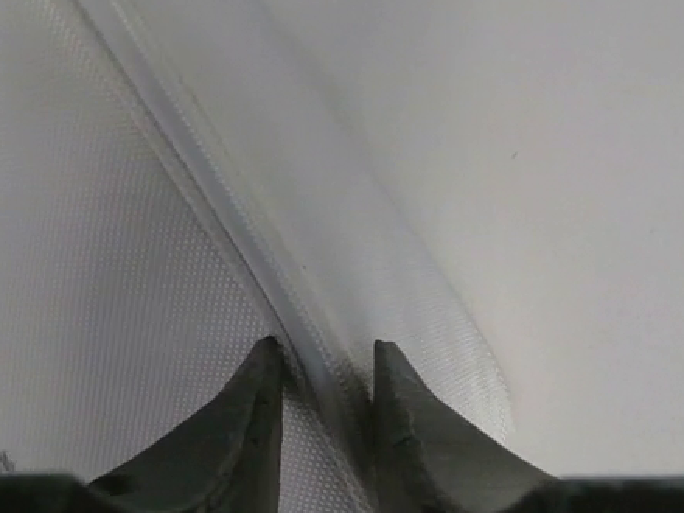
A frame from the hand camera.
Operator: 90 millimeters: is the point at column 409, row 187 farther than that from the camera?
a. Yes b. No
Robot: a.
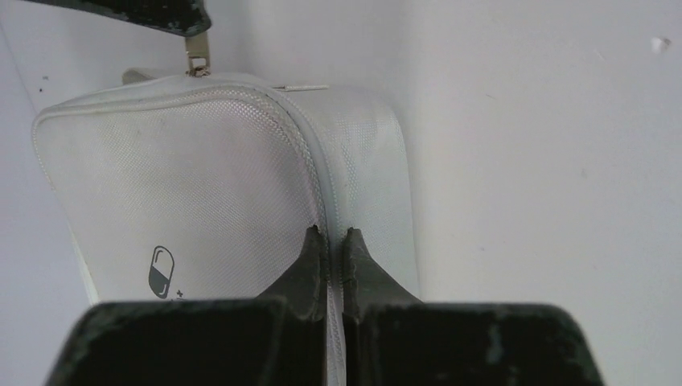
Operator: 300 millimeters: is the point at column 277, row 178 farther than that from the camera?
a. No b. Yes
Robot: a.
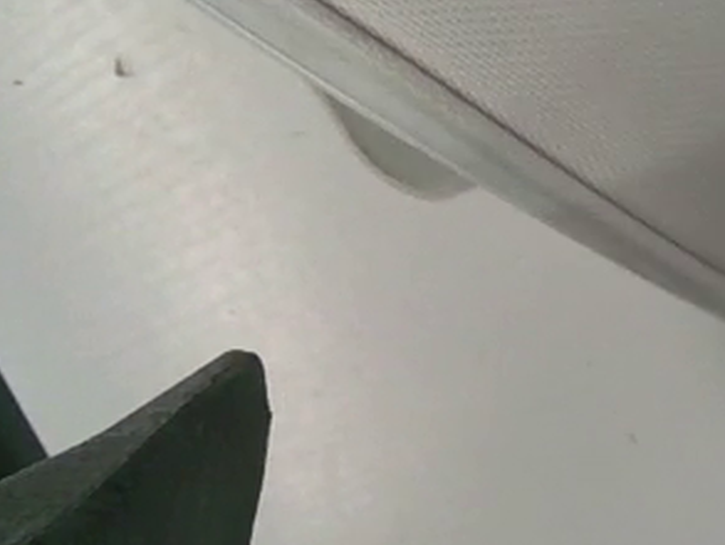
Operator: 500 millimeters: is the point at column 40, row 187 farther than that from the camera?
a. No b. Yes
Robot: a.
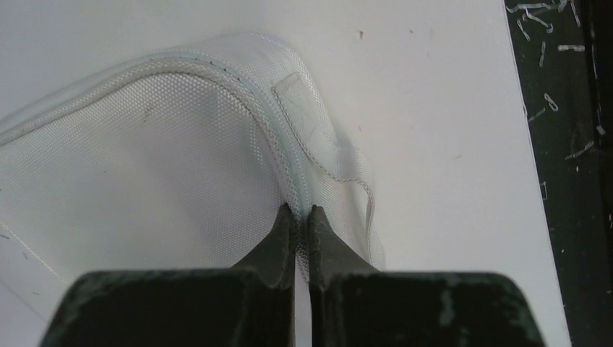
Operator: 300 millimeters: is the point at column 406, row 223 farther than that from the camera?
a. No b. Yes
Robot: a.
